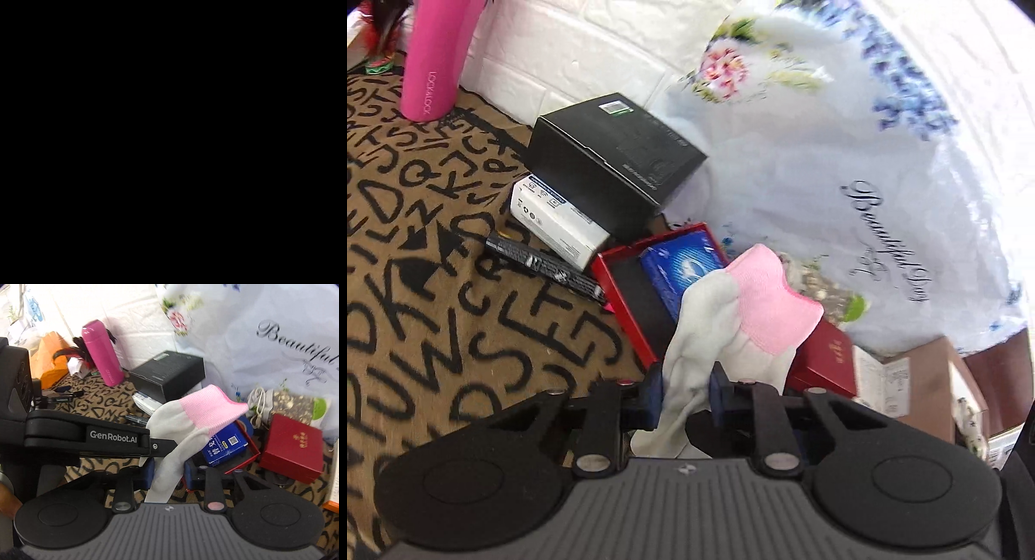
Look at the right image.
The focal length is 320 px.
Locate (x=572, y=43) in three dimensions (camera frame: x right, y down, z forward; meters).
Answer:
(-0.097, -0.210, 0.199)

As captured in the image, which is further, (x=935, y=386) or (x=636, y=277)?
(x=935, y=386)

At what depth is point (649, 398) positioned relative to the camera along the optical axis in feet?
0.323

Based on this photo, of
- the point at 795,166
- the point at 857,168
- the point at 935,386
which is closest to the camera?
the point at 857,168

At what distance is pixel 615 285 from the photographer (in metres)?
0.197

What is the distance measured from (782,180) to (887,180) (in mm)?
88

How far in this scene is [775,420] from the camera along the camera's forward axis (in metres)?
0.077

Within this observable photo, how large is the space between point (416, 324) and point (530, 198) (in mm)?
111

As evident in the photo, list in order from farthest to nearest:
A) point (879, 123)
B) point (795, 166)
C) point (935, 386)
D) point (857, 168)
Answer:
point (935, 386)
point (795, 166)
point (857, 168)
point (879, 123)

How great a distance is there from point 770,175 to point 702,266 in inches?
3.78

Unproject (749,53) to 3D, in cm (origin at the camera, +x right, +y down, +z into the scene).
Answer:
(4.4, -16.2, 17.1)

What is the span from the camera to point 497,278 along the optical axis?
0.607ft

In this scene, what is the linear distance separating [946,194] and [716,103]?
0.650 ft

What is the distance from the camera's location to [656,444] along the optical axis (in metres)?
0.141

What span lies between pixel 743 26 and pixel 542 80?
18.9 cm

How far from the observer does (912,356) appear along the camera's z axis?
1.060ft

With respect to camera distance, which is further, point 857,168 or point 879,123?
point 857,168

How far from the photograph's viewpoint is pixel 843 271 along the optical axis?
289mm

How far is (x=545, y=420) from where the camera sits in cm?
7.3

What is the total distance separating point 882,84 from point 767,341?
0.609 ft

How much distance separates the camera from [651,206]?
18.1 centimetres

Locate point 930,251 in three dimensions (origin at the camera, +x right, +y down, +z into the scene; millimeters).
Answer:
(224, -37, 229)

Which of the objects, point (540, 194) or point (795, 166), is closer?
point (540, 194)
